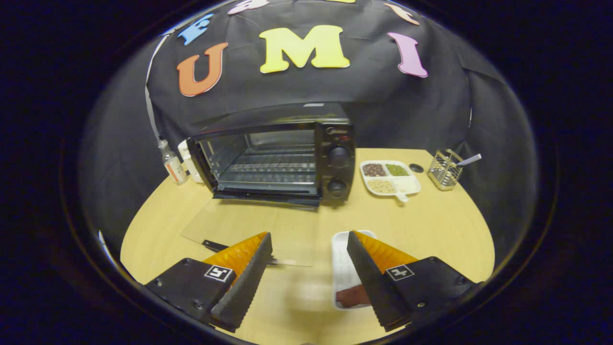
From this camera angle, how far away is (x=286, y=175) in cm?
37.7

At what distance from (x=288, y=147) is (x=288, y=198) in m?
0.228

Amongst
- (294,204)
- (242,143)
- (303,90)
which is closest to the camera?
(294,204)

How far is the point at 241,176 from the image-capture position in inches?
14.89

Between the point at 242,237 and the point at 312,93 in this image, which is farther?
the point at 312,93

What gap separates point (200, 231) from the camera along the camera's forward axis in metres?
0.264

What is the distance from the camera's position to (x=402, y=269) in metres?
0.063

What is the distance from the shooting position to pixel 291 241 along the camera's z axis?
25.6cm

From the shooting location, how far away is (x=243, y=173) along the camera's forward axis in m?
0.386

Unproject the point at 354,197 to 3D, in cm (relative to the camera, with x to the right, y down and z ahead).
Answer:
(10.4, 6.2, 35.3)

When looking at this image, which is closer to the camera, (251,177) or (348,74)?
(251,177)

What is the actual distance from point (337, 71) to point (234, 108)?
466 mm

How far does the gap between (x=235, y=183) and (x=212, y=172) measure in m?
0.070

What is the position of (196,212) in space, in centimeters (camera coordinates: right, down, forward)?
(-30.9, 11.9, 31.8)

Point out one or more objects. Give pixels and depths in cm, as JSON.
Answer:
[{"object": "white tray", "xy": [343, 269], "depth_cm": 19.3}, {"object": "open toaster oven", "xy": [278, 160], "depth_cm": 43.7}]

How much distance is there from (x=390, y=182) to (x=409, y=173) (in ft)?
0.286

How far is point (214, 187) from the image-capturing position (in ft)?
1.110

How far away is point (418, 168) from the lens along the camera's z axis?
417 millimetres
